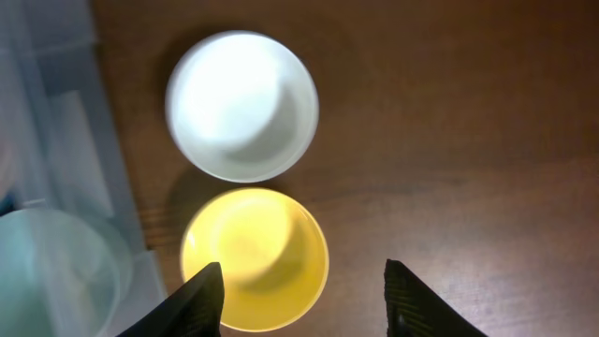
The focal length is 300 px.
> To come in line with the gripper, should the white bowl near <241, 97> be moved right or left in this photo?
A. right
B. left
A
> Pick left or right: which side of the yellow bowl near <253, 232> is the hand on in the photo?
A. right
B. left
A
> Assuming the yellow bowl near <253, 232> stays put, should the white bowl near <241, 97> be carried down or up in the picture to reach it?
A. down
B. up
A
